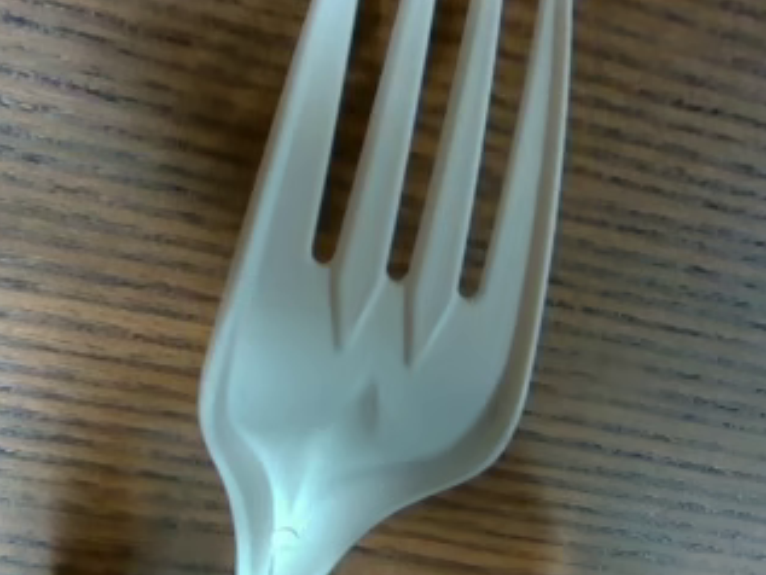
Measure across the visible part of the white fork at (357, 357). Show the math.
Physical span ≈ 3.5 cm
Endpoints: (217, 329), (525, 391)
Apparent span = sqrt((525 - 217)^2 + (391 - 329)^2) = 314 px
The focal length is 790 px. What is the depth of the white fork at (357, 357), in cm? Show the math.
Distance from the camera = focal length * physical span / apparent span = 790 * 3.5 / 314 = 8.8 cm
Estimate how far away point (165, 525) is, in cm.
9.2
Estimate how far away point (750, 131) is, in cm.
7.8
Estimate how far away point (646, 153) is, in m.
0.078
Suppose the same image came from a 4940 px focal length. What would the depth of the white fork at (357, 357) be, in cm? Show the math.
Distance from the camera = focal length * physical span / apparent span = 4940 * 3.5 / 314 = 55.1 cm
